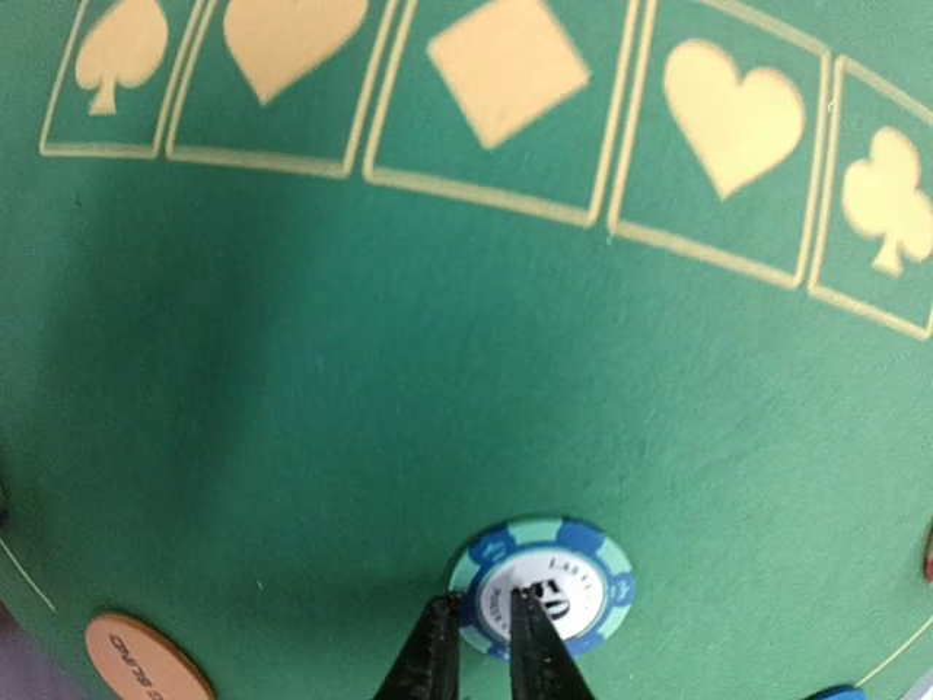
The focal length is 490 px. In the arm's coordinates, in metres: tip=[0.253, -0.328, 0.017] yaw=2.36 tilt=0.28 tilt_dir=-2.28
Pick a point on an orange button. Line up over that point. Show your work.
Orange button: pixel (140, 664)
Going straight down, the gripper lands at: (485, 599)
Offset right in the picture ≈ -0.105 m
Offset up in the picture ≈ -0.039 m
Picture right, in the arm's axes = (cos(yaw), sin(yaw)) = (cos(2.36), sin(2.36)) = (-0.710, 0.704)
Picture up, in the arm's axes = (-sin(yaw), cos(yaw)) = (-0.704, -0.710)
Move = offset right × picture right + offset up × picture up = -0.105 × (-0.710, 0.704) + (-0.039) × (-0.704, -0.710) = (0.102, -0.046) m
Target = tip + move = (0.253, -0.328) + (0.102, -0.046) = (0.355, -0.374) m
Distance to move = √(0.102² + (-0.046)²) = 0.112 m
Lined up to begin with (within 0.02 m)? 0.112 ≥ 0.02, so no
